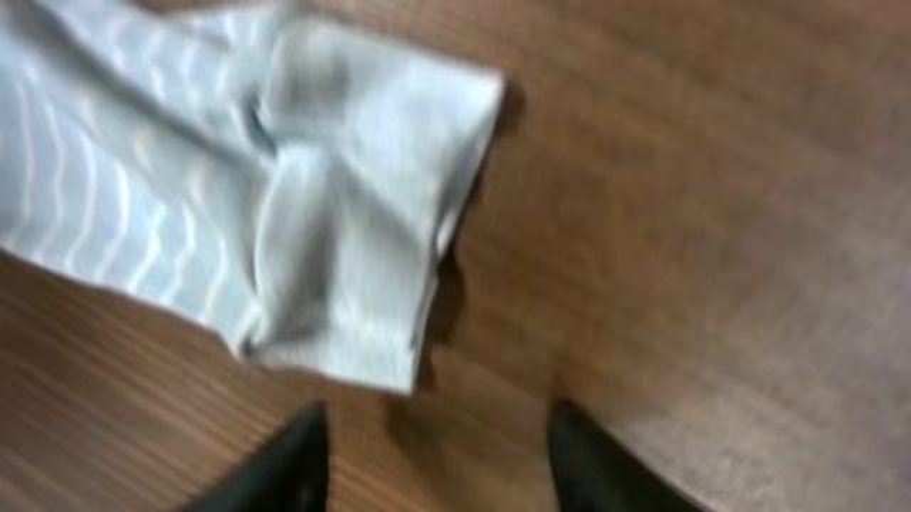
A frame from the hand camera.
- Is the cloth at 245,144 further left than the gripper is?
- Yes.
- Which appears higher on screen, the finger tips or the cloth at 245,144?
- The cloth at 245,144.
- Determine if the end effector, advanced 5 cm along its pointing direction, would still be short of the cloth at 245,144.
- No.
